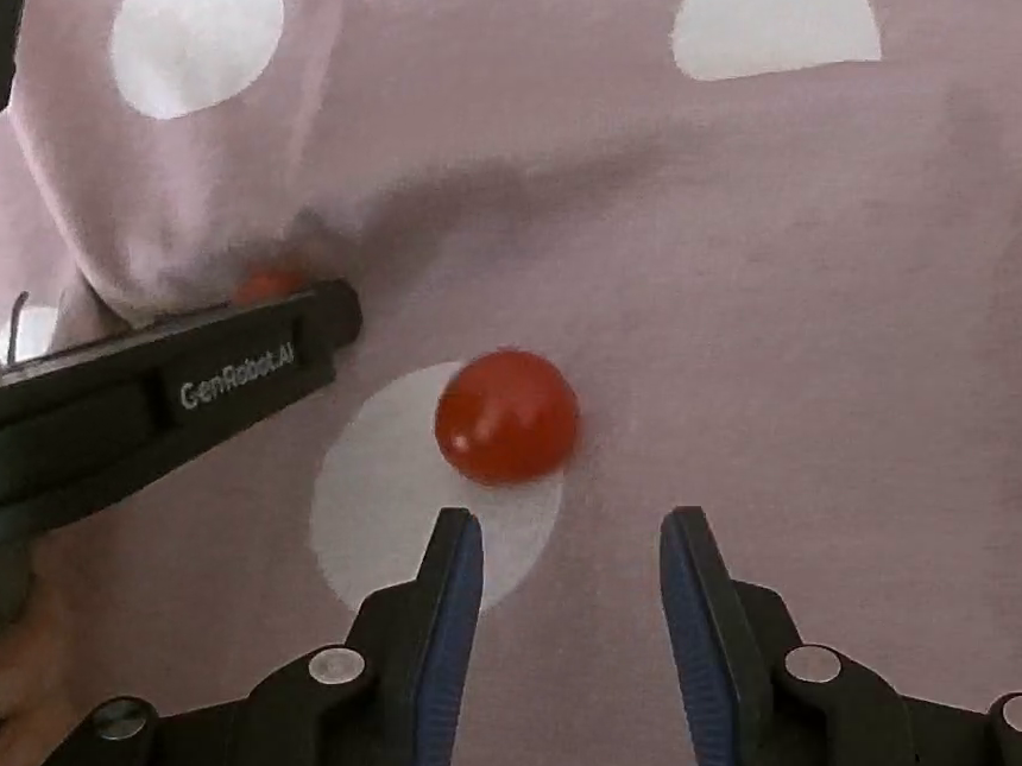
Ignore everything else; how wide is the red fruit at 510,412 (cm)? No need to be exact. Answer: My estimate is 3 cm.
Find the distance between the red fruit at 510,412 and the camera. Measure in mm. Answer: It's about 158 mm away.
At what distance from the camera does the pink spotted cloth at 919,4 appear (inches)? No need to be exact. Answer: The depth is 8 in.
